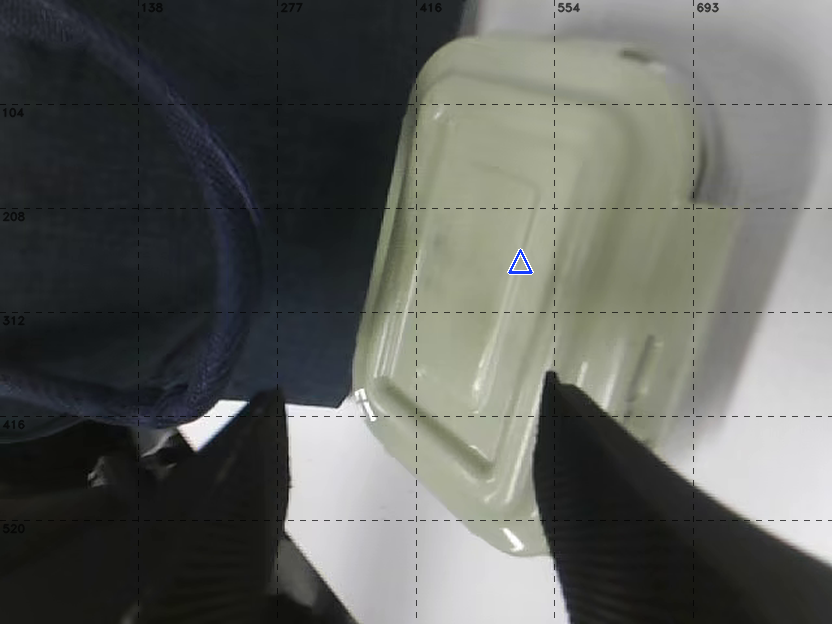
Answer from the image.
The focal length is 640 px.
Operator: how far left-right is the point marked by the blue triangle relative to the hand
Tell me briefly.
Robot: Looks like 30 millimetres to the right.
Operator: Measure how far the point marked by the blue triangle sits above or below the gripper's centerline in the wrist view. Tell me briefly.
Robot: That's 9 millimetres up, gripper frame.
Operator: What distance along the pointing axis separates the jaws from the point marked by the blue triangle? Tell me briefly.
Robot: Roughly 59 millimetres.
